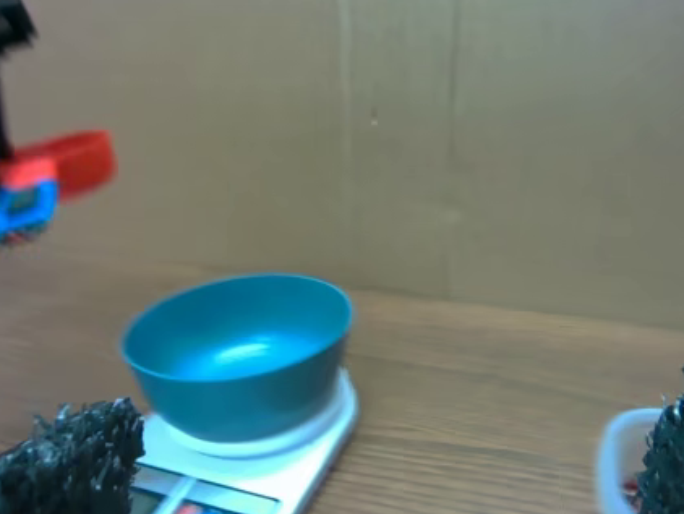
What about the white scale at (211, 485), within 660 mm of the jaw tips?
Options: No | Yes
Yes
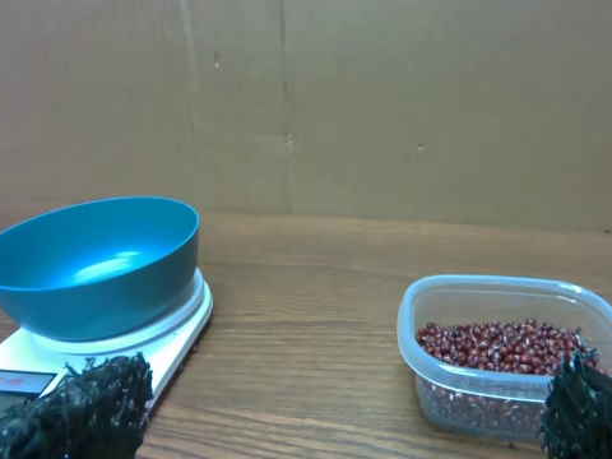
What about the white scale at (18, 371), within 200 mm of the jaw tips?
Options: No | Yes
No
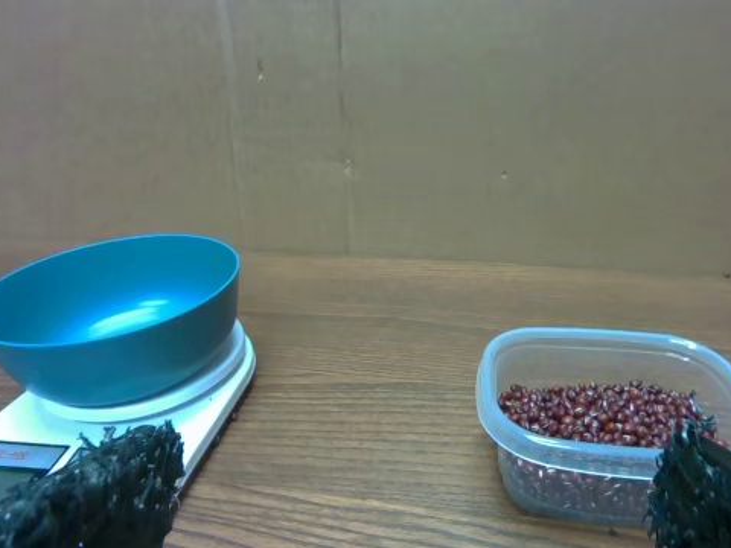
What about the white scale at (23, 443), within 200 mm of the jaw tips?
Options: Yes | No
No
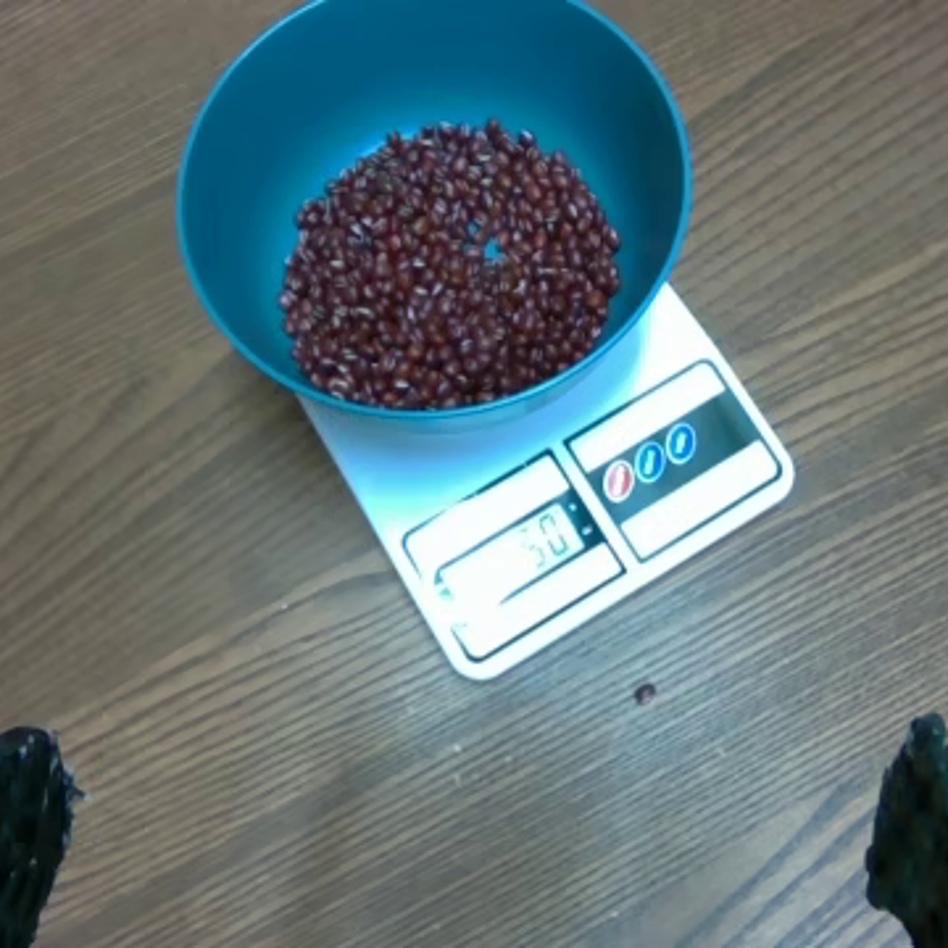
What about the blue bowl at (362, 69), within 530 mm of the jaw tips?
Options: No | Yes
Yes
